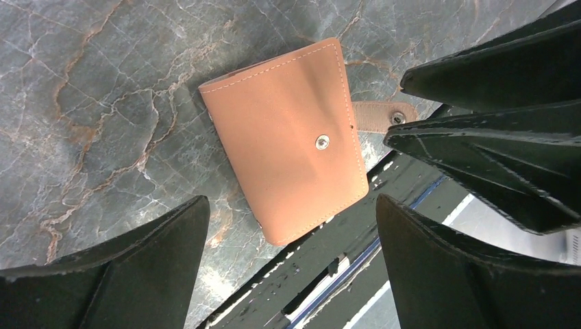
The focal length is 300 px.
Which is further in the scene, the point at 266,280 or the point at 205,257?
the point at 266,280

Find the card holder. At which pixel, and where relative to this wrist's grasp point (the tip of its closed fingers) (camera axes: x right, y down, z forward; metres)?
(288, 137), offset (-0.002, -0.034, 0.011)

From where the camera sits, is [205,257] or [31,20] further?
[205,257]

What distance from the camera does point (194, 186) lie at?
0.167 metres

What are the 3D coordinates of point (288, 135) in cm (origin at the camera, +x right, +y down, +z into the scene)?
(-0.4, -1.6, 16.0)

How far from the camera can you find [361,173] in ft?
0.627

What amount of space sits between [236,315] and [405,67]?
0.221 m

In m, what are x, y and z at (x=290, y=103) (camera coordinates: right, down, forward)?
(-0.002, -0.032, 0.154)

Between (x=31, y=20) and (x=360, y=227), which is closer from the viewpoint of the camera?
(x=31, y=20)

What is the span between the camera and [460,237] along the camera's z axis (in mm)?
91

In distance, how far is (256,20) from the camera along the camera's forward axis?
0.158m

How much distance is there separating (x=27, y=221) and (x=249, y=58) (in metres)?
0.131

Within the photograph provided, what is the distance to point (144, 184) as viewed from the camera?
0.154 metres

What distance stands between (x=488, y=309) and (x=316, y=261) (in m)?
0.181

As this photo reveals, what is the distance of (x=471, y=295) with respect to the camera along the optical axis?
6.9 centimetres

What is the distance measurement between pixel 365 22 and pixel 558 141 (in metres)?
0.134

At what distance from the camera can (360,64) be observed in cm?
20.1

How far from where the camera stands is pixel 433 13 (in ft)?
0.728
